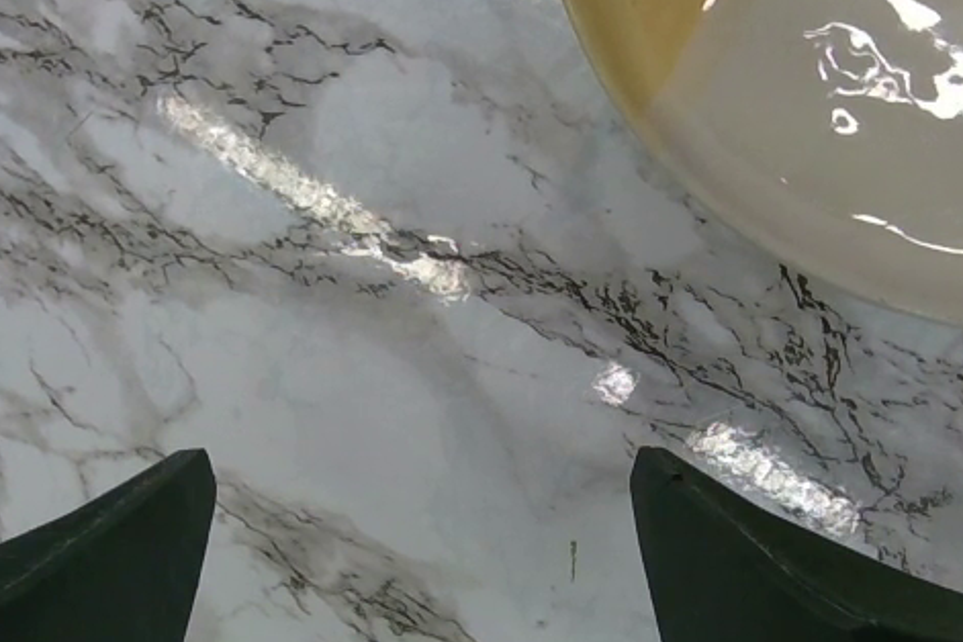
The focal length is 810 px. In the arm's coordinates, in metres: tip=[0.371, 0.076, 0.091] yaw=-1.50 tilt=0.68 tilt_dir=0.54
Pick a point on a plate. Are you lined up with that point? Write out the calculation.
Plate: pixel (851, 50)
Going straight down, the gripper lands at: (524, 360)
Gap right in the picture ~ 0.073 m
Gap up in the picture ~ 0.076 m
Picture right, in the arm's axes = (cos(yaw), sin(yaw)) = (cos(-1.50), sin(-1.50)) = (0.071, -0.997)
Picture up, in the arm's axes = (-sin(yaw), cos(yaw)) = (0.997, 0.071)
Move = gap right * picture right + gap up * picture up = 0.073 * (0.071, -0.997) + 0.076 * (0.997, 0.071) = (0.081, -0.067) m
New position = tip + move = (0.371, 0.076) + (0.081, -0.067) = (0.452, 0.009) m
Length of the move = sqrt(0.081**2 + (-0.067)**2) = 0.105 m
Lined up (within 0.02 m)? 0.105 >= 0.02, so no
